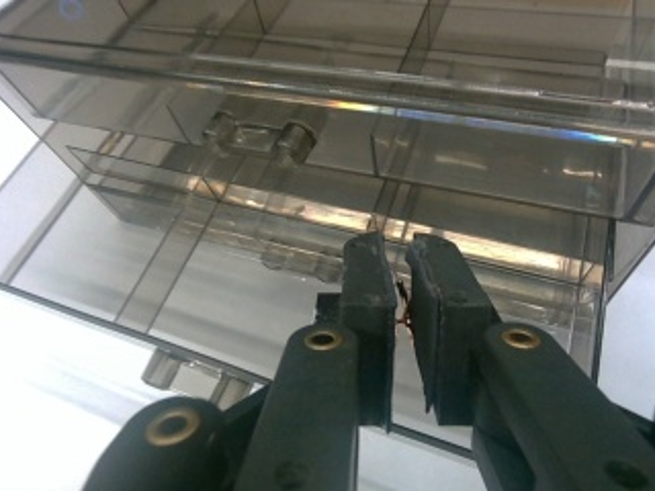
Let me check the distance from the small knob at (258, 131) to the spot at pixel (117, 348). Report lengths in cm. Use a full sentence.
Going straight from the small knob at (258, 131) to the spot at pixel (117, 348) covers 13.0 cm.
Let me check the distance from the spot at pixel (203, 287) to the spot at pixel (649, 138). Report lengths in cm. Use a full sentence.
Going straight from the spot at pixel (203, 287) to the spot at pixel (649, 138) covers 18.5 cm.
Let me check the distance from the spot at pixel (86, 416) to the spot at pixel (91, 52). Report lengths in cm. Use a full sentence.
Going straight from the spot at pixel (86, 416) to the spot at pixel (91, 52) covers 14.4 cm.
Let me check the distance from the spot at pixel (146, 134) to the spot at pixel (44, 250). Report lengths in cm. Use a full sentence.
Going straight from the spot at pixel (146, 134) to the spot at pixel (44, 250) covers 12.5 cm.
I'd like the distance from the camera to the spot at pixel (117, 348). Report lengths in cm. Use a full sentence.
Seen from the camera, the spot at pixel (117, 348) lies at a depth of 20.8 cm.
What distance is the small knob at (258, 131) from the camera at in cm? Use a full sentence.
The estimated depth of the small knob at (258, 131) from the camera is 13.9 cm.
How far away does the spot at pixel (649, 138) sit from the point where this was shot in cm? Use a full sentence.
The spot at pixel (649, 138) is at a depth of 9.2 cm.
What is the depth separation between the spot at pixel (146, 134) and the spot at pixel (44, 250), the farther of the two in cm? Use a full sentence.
The extra depth of the spot at pixel (44, 250) over the spot at pixel (146, 134) is 8.0 cm.
